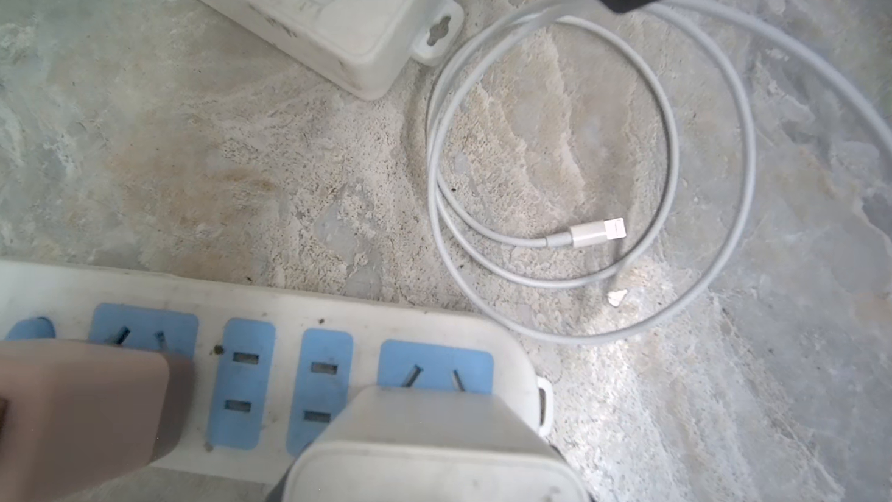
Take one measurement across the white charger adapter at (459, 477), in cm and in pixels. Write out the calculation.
Physical size ≈ 4.5 cm
Edge pixels: (287, 477), (580, 477)
Size in pixels = 580 - 287 = 293 px
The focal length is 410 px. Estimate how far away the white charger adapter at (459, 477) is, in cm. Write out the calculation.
Distance = focal length * physical size / size in pixels = 410 * 4.5 / 293 = 6.3 cm
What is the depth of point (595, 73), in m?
0.163
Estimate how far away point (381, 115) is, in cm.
16.2
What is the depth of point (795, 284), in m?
0.147
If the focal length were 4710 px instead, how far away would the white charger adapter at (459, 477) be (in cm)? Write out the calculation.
Distance = focal length * physical size / size in pixels = 4710 * 4.5 / 293 = 72.3 cm
